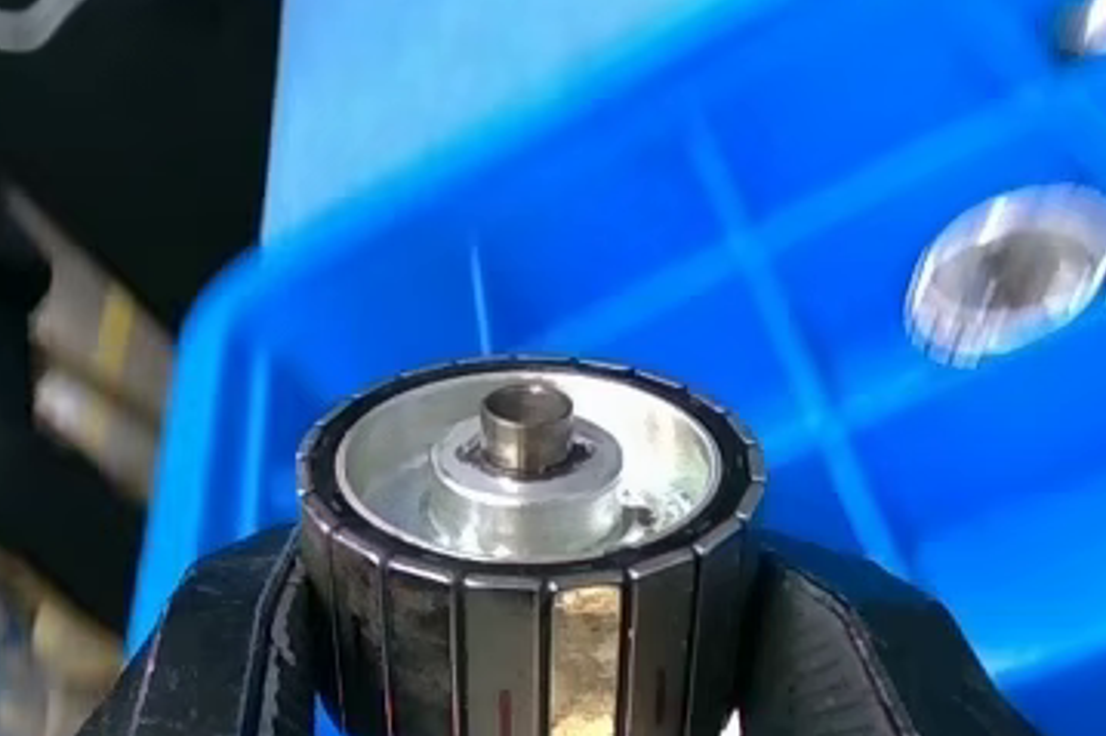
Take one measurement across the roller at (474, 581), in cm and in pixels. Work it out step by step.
Physical size ≈ 3.2 cm
Opposite edges: (307, 573), (747, 595)
Apparent size = √((747 - 307)² + (595 - 573)²) = 441 px
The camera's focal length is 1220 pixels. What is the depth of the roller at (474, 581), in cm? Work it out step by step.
Depth = focal length × physical size / apparent size = 1220 × 3.2 / 441 = 8.9 cm
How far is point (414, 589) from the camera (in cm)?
8.2
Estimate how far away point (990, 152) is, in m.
0.202
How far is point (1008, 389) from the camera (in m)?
0.180
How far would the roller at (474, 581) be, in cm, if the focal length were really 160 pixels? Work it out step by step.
Depth = focal length × physical size / apparent size = 160 × 3.2 / 441 = 1.2 cm
